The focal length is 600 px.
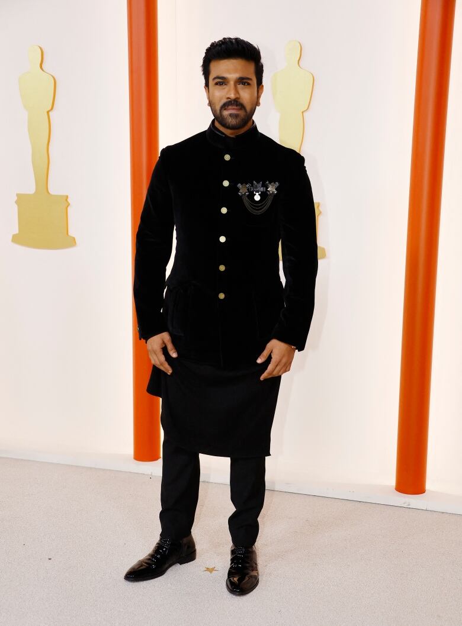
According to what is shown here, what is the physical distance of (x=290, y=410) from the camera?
256 cm

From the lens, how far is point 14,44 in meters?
2.59

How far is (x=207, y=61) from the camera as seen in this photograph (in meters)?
1.65

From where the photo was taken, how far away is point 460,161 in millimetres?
2248

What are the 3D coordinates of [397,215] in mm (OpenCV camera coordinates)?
(655, -383, 2348)

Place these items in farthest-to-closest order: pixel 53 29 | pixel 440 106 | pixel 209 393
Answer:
pixel 53 29
pixel 440 106
pixel 209 393

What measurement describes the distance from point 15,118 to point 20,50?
29cm

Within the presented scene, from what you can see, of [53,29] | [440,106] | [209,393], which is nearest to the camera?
[209,393]

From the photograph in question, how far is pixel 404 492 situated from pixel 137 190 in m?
1.62

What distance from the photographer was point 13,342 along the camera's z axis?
2842mm

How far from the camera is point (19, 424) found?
2.89 m

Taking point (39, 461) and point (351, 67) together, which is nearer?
point (351, 67)

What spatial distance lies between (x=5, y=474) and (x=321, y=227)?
66.4 inches

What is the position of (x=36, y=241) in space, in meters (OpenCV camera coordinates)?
(-0.88, -0.33, 2.71)

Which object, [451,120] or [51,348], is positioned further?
[51,348]

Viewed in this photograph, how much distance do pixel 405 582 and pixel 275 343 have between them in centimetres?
85

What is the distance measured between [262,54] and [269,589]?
1.92 meters

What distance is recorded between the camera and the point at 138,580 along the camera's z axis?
1.78m

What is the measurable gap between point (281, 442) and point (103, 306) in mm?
997

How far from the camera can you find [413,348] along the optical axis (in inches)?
89.7

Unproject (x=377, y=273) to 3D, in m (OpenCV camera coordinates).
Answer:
(0.59, -0.16, 2.40)

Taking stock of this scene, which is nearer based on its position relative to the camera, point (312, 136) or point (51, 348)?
point (312, 136)

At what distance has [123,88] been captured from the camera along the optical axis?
2.52 meters
